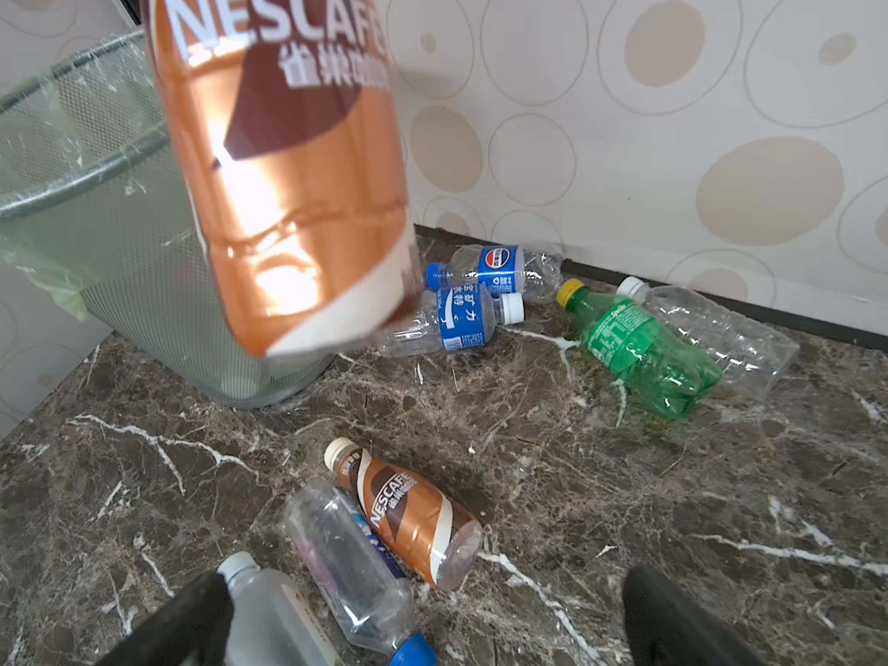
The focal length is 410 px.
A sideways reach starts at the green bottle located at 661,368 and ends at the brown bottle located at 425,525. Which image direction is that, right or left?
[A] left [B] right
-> A
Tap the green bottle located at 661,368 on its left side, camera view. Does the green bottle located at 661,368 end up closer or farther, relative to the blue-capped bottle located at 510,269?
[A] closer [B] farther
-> B
